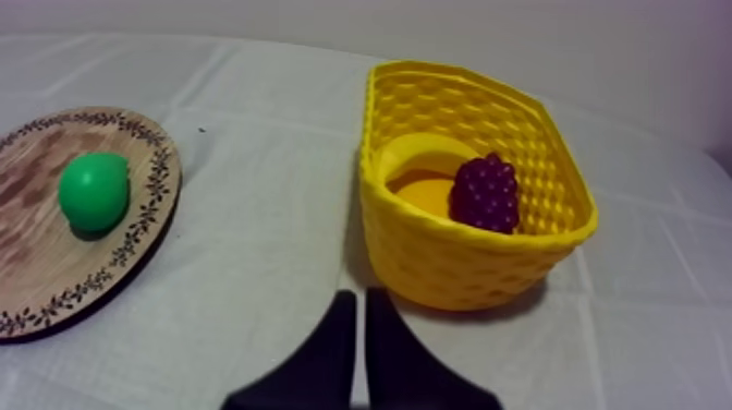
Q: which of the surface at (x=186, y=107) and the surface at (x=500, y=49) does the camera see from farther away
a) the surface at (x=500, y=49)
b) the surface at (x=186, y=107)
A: a
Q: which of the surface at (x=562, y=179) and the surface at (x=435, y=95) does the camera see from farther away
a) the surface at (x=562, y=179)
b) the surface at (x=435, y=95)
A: b
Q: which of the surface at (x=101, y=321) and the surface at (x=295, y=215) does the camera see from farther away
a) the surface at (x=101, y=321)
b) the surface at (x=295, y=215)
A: b
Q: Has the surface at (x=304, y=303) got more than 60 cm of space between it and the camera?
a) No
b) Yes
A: a
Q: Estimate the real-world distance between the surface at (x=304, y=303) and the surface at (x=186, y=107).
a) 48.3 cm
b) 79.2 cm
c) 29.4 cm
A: c
